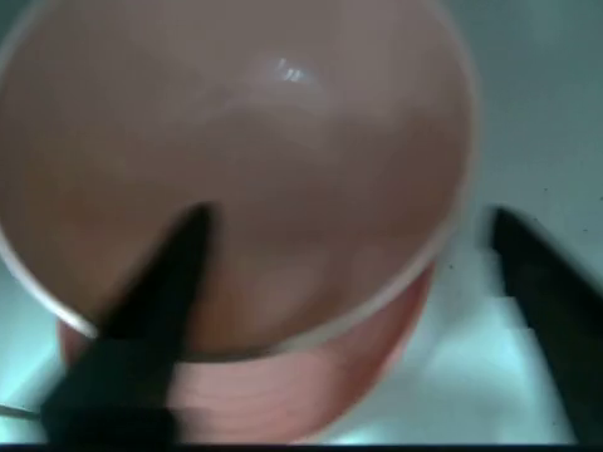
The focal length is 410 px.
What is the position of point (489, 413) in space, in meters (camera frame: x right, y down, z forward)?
(0.055, 0.055, 0.116)

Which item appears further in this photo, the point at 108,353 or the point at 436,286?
the point at 436,286

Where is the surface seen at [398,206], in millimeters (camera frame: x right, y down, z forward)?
(33, -6, 138)

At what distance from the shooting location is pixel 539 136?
5.73 inches

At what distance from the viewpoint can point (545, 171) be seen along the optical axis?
139mm

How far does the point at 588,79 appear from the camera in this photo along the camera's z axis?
14.8 centimetres

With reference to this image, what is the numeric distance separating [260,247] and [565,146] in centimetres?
11.9

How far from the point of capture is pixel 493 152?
0.15 metres

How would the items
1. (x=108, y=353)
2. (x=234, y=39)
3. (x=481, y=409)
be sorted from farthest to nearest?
(x=234, y=39), (x=481, y=409), (x=108, y=353)

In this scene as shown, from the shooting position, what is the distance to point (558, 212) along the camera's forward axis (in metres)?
0.13

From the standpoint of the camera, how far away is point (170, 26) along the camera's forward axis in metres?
0.16

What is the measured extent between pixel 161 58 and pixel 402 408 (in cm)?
15.6

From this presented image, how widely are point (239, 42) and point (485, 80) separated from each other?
10.2 centimetres

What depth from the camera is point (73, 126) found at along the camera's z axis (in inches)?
6.08

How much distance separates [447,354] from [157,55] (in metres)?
0.15

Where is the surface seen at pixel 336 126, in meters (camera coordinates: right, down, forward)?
(0.014, -0.040, 0.165)

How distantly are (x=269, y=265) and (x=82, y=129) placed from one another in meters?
0.09

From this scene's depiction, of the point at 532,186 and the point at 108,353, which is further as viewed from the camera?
the point at 532,186

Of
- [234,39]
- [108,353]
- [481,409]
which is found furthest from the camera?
[234,39]

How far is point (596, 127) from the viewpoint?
0.456 feet

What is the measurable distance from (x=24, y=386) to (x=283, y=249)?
131 millimetres

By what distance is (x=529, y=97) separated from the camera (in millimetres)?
154

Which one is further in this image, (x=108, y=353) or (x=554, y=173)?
(x=554, y=173)
